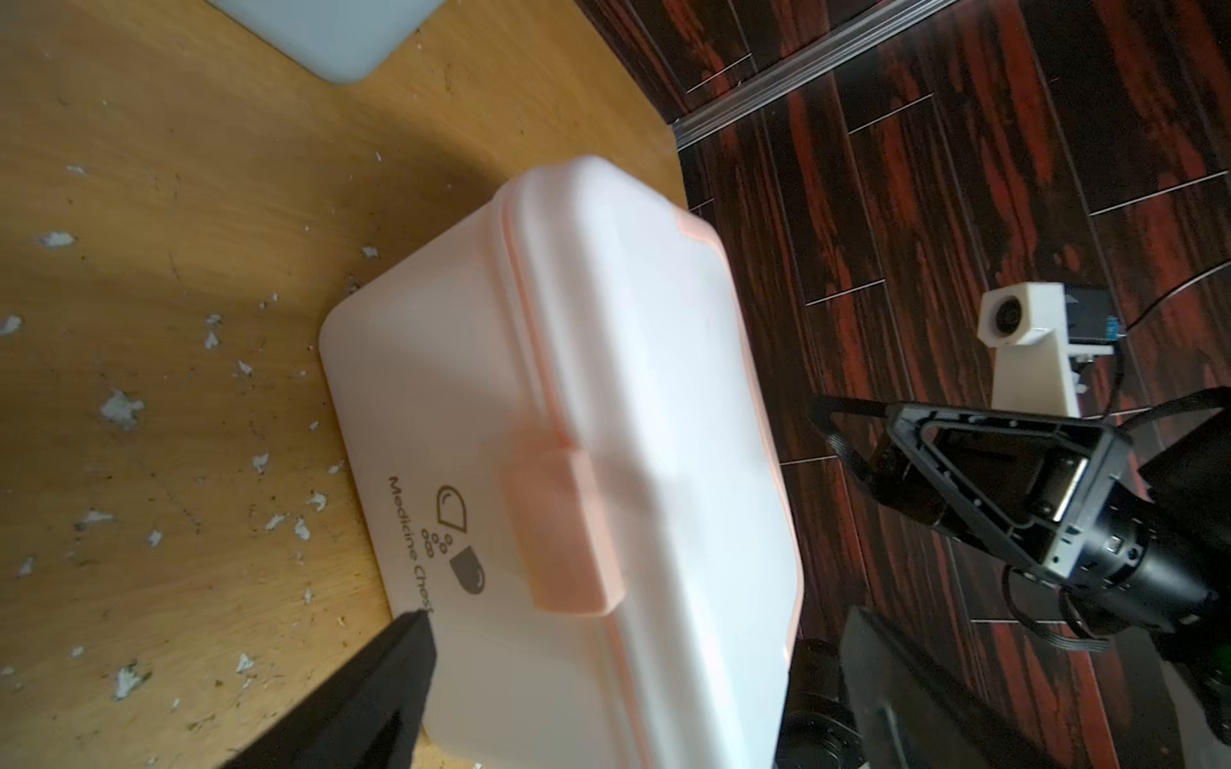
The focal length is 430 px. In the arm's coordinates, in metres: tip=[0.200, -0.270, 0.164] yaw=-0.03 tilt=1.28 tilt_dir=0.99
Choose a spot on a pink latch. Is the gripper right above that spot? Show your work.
Pink latch: pixel (561, 532)
Spot straight below the gripper: (277, 634)
Gap right in the picture ≈ 0.013 m
Gap up in the picture ≈ 0.025 m
Picture right, in the arm's axes = (cos(yaw), sin(yaw)) = (cos(-0.03), sin(-0.03)) = (1.000, -0.030)
Picture up, in the arm's axes = (-sin(yaw), cos(yaw)) = (0.030, 1.000)
Move = gap right × picture right + gap up × picture up = 0.013 × (1.000, -0.030) + 0.025 × (0.030, 1.000) = (0.014, 0.025) m
New position = tip + move = (0.200, -0.270) + (0.014, 0.025) = (0.214, -0.245) m
Distance to move = √(0.014² + 0.025²) = 0.029 m
Lined up (within 0.02 m)? 0.029 ≥ 0.02, so no
